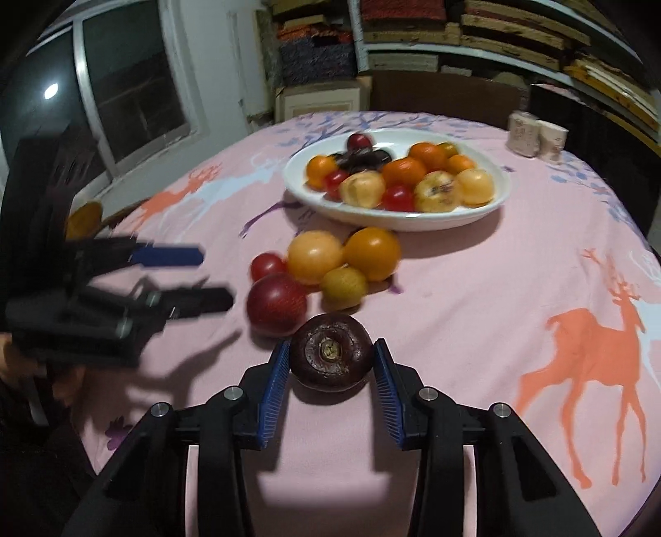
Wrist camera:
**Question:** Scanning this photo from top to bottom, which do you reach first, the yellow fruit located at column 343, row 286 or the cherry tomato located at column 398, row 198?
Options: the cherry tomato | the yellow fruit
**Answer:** the cherry tomato

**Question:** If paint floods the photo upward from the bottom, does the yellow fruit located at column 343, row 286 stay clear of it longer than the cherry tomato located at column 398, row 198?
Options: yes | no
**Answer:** no

